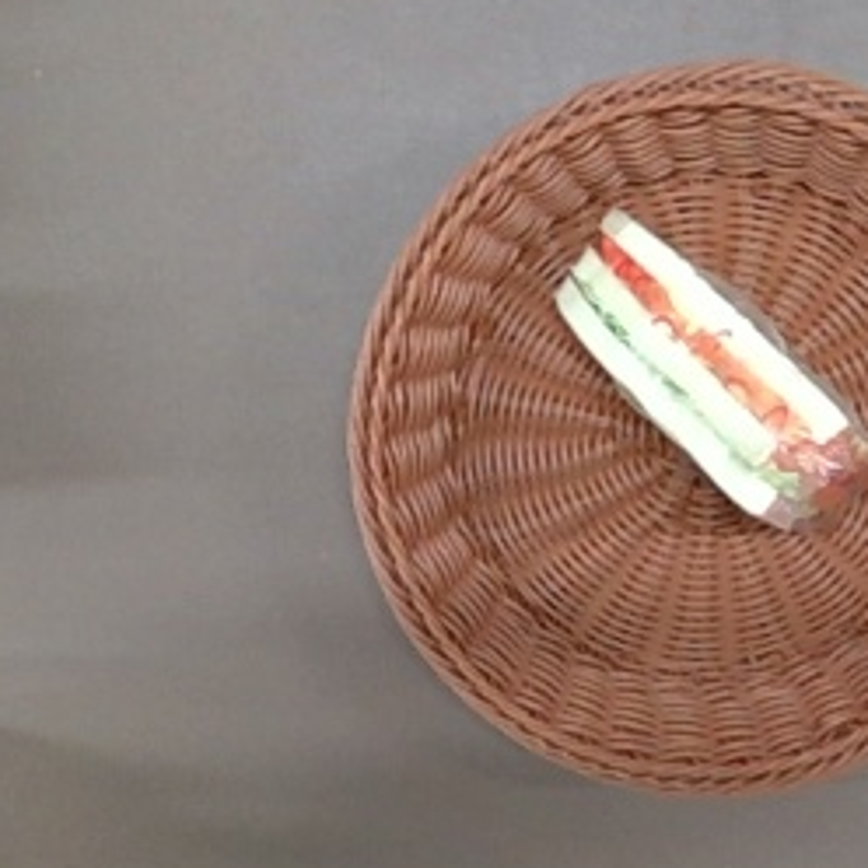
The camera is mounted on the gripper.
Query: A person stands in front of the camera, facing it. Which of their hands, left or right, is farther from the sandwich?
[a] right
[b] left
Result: [a]
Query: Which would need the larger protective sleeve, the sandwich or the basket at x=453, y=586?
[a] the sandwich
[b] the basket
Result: [b]
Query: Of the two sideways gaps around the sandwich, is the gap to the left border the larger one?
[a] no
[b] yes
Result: [b]
